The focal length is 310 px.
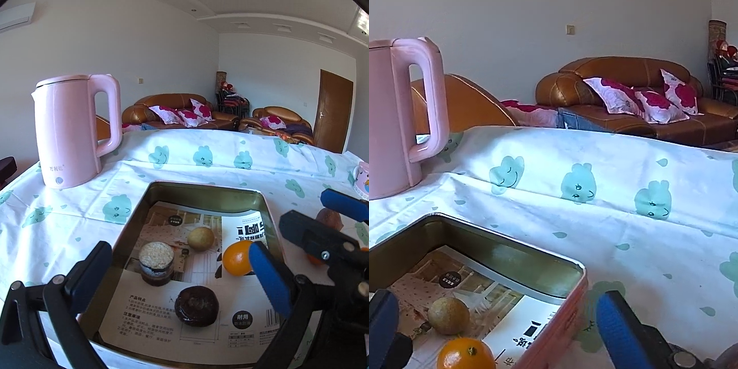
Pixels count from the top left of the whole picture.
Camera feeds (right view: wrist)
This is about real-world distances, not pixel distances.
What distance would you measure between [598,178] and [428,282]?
0.741 ft

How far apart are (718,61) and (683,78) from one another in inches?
32.32

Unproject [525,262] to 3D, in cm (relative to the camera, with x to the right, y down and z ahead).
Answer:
(-2.0, 5.7, 22.5)

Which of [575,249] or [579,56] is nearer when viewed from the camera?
[575,249]

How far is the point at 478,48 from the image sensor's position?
2.17 meters

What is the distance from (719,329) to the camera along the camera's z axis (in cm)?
19.4

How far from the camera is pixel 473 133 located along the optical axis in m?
0.45

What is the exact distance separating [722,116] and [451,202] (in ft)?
10.35

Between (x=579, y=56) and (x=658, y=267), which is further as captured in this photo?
(x=579, y=56)

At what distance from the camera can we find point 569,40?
101.66 inches

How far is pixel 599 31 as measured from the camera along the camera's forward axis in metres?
2.71

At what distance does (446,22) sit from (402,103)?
79.37 inches

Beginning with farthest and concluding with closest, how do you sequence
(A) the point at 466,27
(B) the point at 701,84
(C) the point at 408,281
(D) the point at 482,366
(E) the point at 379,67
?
1. (B) the point at 701,84
2. (A) the point at 466,27
3. (E) the point at 379,67
4. (C) the point at 408,281
5. (D) the point at 482,366

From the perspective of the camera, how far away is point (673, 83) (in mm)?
2796

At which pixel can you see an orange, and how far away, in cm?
(466, 365), 13.5 cm

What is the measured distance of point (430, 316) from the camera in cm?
18.4

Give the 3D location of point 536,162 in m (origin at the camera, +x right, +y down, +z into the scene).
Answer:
(-0.022, -0.028, 0.402)

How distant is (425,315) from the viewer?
0.20 meters
